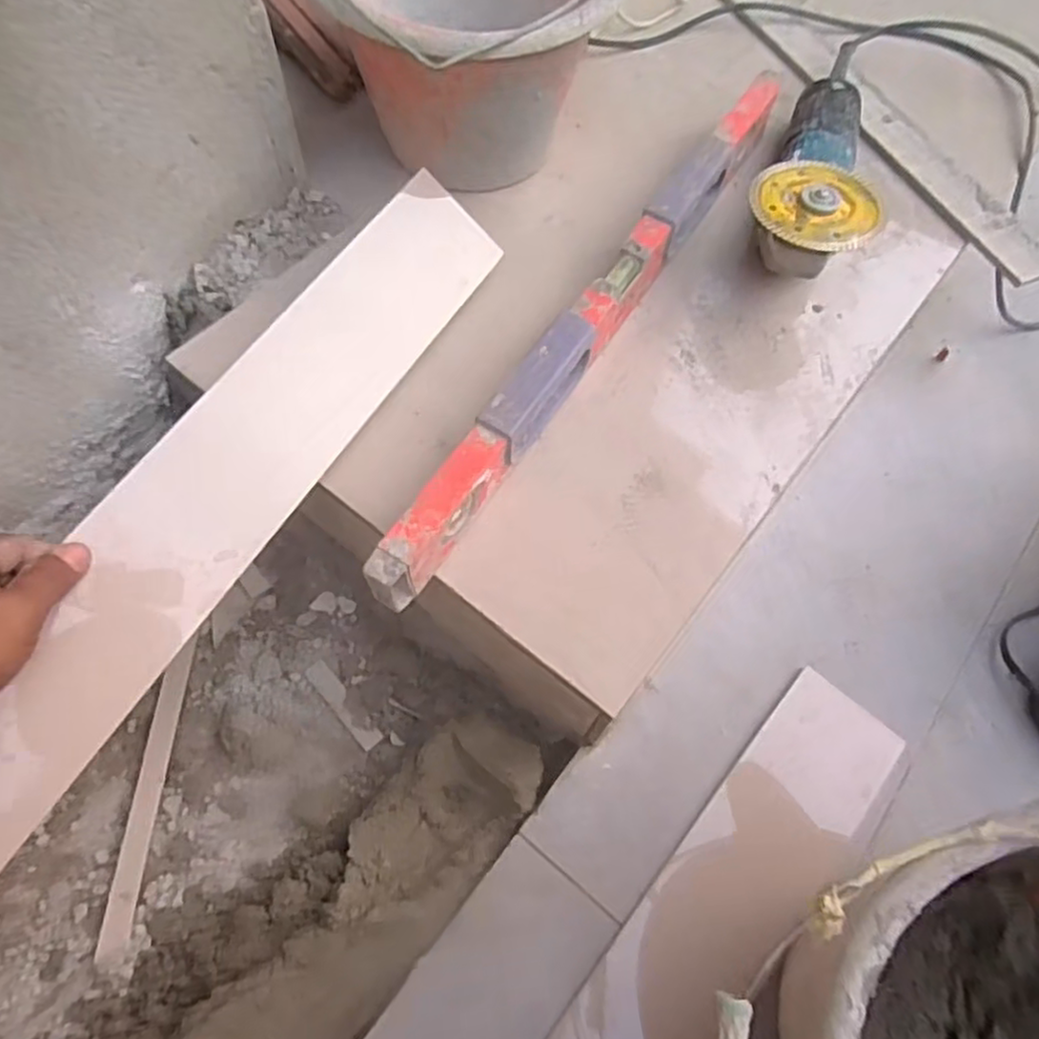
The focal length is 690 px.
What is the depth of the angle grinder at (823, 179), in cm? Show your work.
Opposite edges: (846, 80), (774, 273)
Real span ~ 17.5 cm
Span in pixels = sqrt((846 - 774)**2 + (273 - 80)**2) = 206 px
Depth = focal length * real span / span in pixels = 690 * 17.5 / 206 = 58.6 cm
